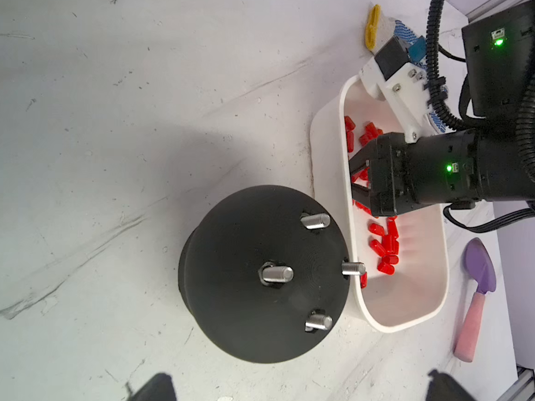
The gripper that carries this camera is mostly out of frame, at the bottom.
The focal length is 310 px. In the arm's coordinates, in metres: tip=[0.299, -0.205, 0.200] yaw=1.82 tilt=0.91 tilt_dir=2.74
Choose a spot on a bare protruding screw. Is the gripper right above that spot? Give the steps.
Bare protruding screw: pixel (315, 221)
Spot straight below the gripper: (159, 329)
Gap right in the picture ≈ 0.056 m
Gap up in the picture ≈ 0.065 m
Picture right, in the arm's axes = (cos(yaw), sin(yaw)) = (cos(1.82), sin(1.82)) = (-0.247, 0.969)
Picture up, in the arm's axes = (-sin(yaw), cos(yaw)) = (-0.969, -0.247)
Move = gap right × picture right + gap up × picture up = 0.056 × (-0.247, 0.969) + 0.065 × (-0.969, -0.247) = (-0.077, 0.038) m
New position = tip + move = (0.299, -0.205) + (-0.077, 0.038) = (0.222, -0.167) m
Distance to move = √((-0.077)² + 0.038²) = 0.086 m
Lined up (within 0.02 m)? 0.086 ≥ 0.02, so no
